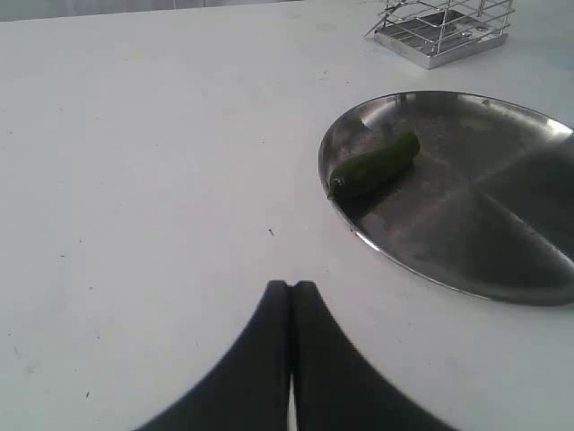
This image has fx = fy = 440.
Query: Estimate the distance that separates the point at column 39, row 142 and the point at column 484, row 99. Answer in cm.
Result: 43.2 centimetres
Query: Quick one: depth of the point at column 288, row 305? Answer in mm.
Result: 100 millimetres
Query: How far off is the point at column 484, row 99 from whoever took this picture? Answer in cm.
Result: 45.0 centimetres
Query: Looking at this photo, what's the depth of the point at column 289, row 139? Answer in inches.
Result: 16.7 inches
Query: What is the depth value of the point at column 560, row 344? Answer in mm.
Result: 261 millimetres
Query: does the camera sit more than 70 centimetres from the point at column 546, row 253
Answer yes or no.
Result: no
